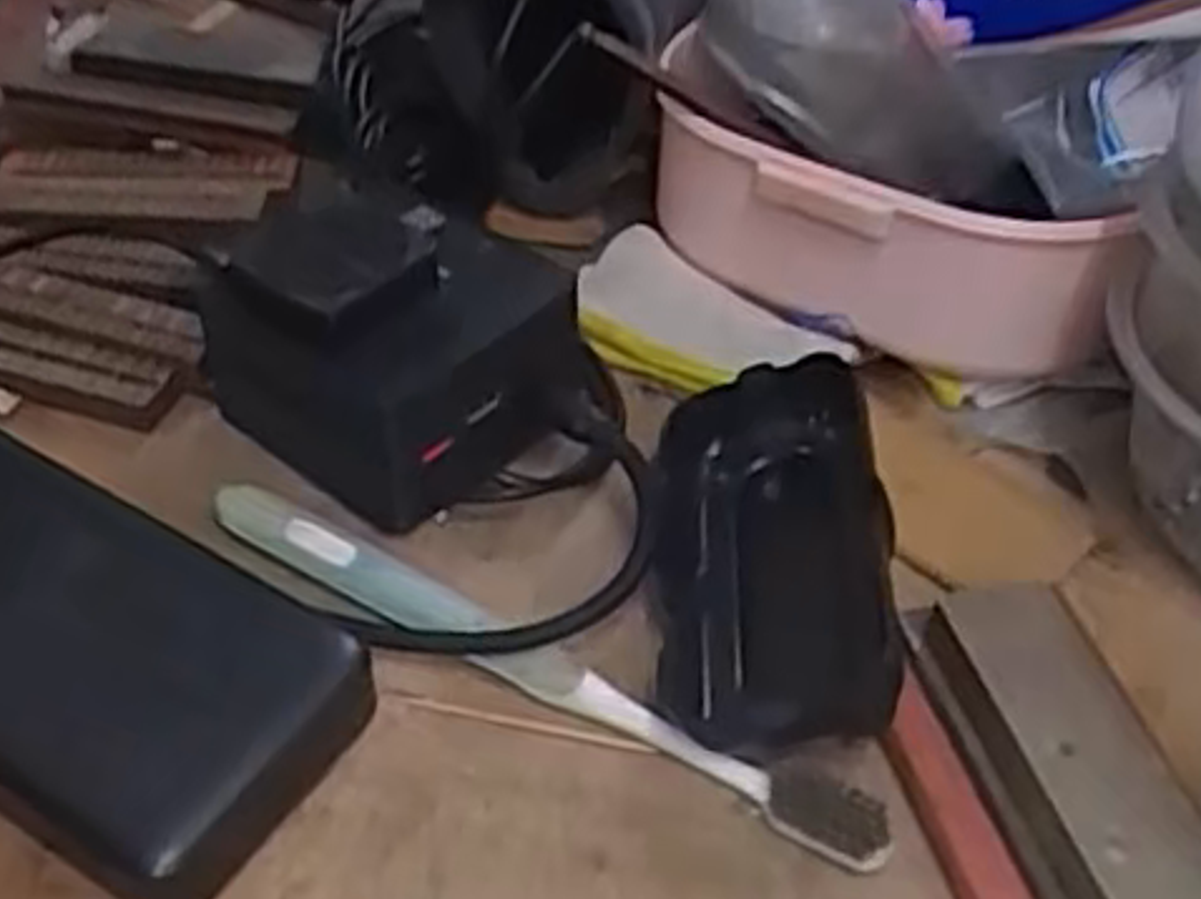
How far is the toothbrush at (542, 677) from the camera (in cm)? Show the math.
Edges: (211, 505), (893, 848)
Physical size across the line of sight ≈ 17.7 cm
Apparent size = sqrt((893 - 211)^2 + (848 - 505)^2) = 763 px
Focal length ≈ 1510 px
Depth = focal length * physical size / apparent size = 1510 * 17.7 / 763 = 35.0 cm
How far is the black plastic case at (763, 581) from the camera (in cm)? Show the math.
Edges: (753, 366), (784, 753)
Physical size across the line of sight ≈ 9.3 cm
Apparent size = sqrt((784 - 753)^2 + (753 - 366)^2) = 388 px
Depth = focal length * physical size / apparent size = 1510 * 9.3 / 388 = 36.2 cm
